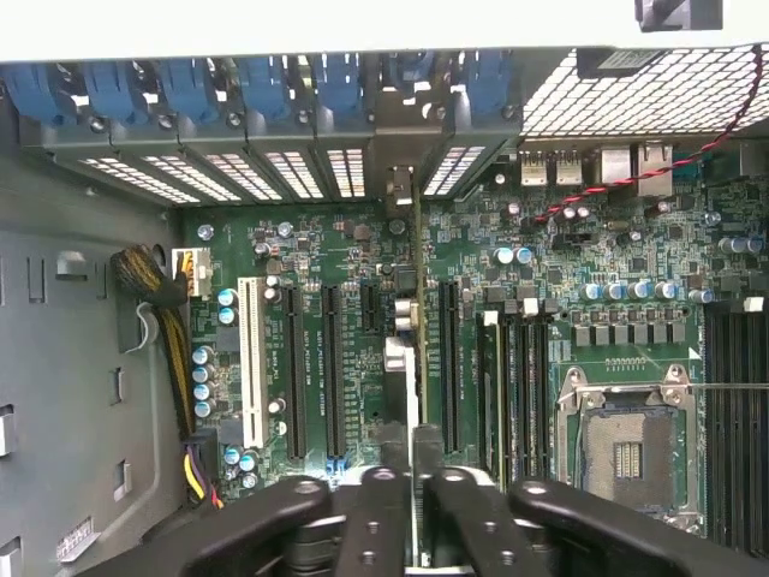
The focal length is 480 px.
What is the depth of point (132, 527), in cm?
19.9
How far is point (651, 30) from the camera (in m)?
0.102
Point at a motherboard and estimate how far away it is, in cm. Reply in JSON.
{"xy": [600, 242], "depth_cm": 25.4}
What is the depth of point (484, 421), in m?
0.253
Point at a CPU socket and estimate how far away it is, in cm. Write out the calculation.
Location: (620, 450)
Opposite edges: (557, 449), (696, 446)
Apparent span = √((696 - 557)² + (449 - 446)²) = 139 px
Actual span ≈ 7.8 cm
Depth = focal length · actual span / apparent span = 480 · 7.8 / 139 = 26.9 cm
